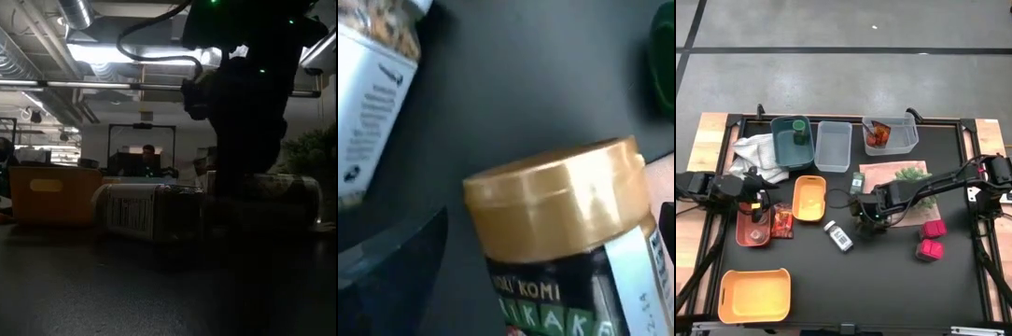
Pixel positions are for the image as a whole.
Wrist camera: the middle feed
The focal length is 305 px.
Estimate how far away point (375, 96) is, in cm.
11.9
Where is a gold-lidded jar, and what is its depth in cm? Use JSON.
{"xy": [577, 244], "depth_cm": 7.9}
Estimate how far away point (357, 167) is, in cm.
13.0
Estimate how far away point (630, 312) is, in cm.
8.2
